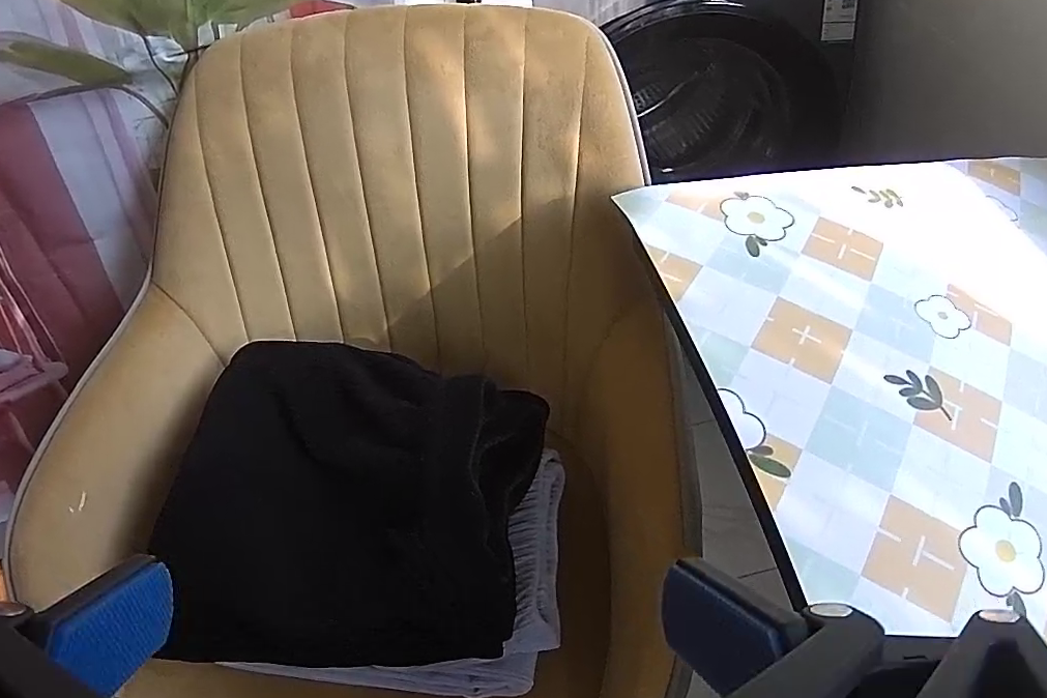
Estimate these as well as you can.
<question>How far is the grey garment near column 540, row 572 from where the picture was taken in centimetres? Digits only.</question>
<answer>58.0</answer>
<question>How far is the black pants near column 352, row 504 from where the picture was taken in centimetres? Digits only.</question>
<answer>60.5</answer>
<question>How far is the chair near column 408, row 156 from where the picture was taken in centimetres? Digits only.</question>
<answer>65.6</answer>
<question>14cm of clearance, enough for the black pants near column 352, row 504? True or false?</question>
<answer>false</answer>
